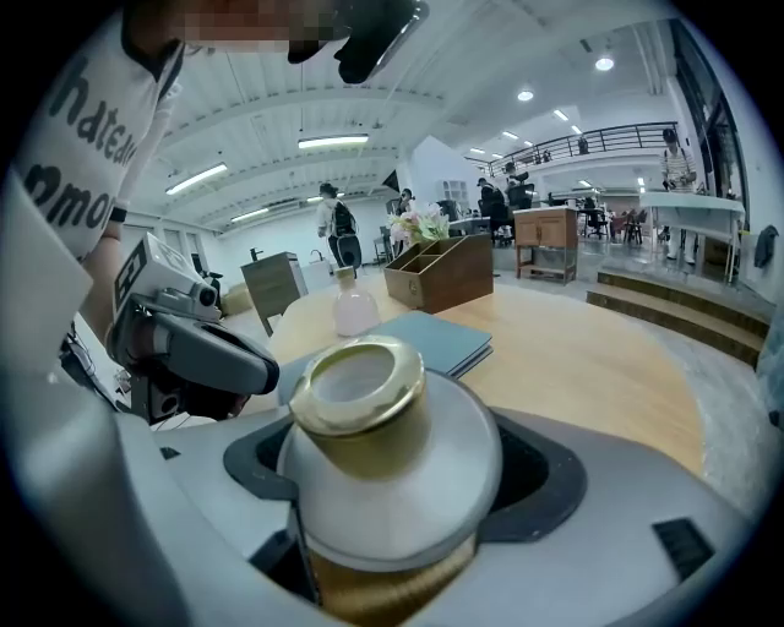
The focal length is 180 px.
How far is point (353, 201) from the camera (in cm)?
487.4
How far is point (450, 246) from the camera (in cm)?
34.9
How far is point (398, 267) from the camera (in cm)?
45.9
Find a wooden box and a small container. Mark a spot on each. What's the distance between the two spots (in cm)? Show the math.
Wooden box: pixel (434, 277), depth: about 28.8 cm
Small container: pixel (355, 310), depth: about 28.3 cm
Offset across the image: about 13.4 cm
Depth offset = 28.8 - 28.3 = 0.5 cm
Total distance = sqrt(offset across the image^2 + depth offset^2) = sqrt(13.4^2 + 0.5^2) = 13.4 cm
